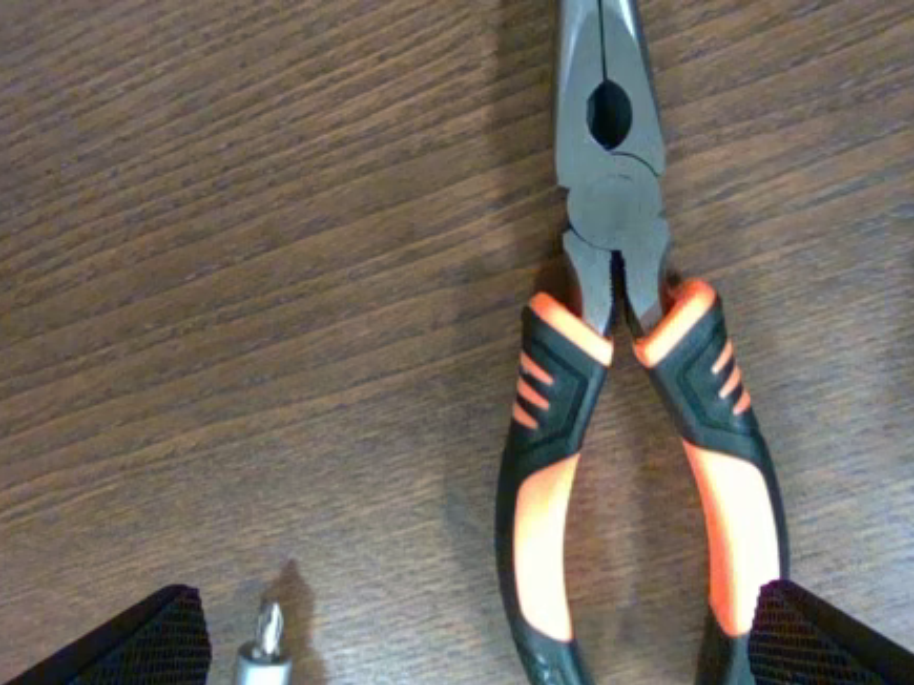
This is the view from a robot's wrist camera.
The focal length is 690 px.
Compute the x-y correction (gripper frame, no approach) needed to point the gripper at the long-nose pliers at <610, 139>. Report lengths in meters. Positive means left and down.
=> [-0.023, -0.057]
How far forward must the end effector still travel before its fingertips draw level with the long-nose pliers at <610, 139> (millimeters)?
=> 54
